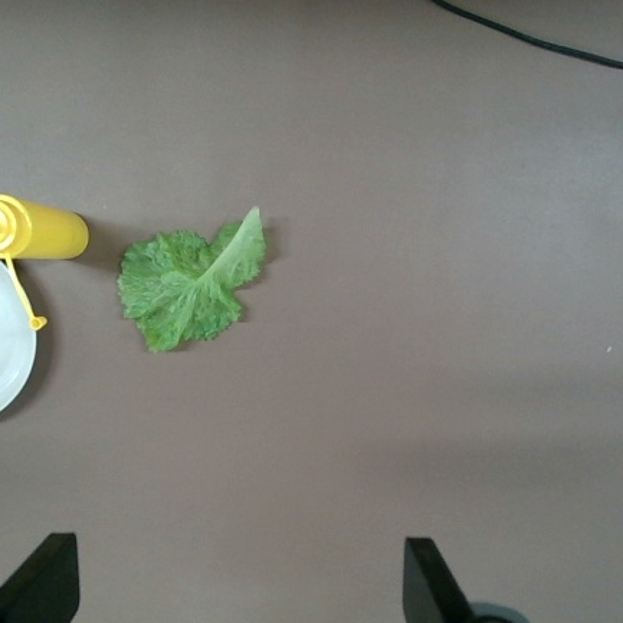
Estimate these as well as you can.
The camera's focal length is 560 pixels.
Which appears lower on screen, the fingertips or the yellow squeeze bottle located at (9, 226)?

The fingertips are lower in the camera image.

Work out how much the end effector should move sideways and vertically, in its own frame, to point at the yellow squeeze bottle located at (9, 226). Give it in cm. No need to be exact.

It's 19 centimetres left and 12 centimetres up in the gripper's frame.

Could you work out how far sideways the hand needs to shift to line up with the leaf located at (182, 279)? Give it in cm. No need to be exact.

Just about 8 centimetres left.

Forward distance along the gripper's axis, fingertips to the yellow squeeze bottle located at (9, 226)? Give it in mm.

Looks like 262 millimetres.

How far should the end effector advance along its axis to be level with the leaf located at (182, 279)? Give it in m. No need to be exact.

0.39 metres in the pointing direction.

